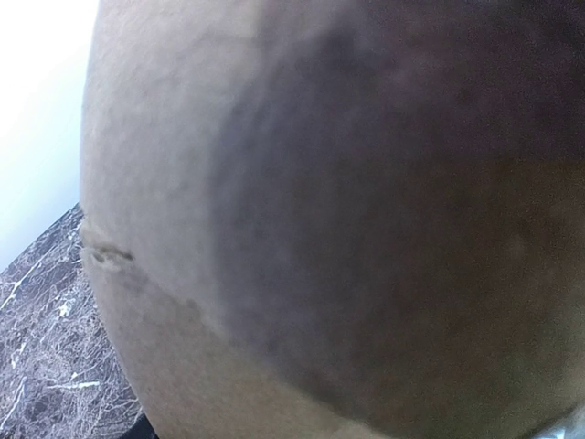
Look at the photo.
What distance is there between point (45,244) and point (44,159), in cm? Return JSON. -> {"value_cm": 17.6}
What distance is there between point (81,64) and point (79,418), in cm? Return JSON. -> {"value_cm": 63.9}
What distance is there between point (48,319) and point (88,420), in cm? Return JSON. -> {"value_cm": 17.8}
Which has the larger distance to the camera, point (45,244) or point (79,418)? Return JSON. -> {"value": "point (45,244)"}
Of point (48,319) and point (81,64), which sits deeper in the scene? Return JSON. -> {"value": "point (81,64)"}
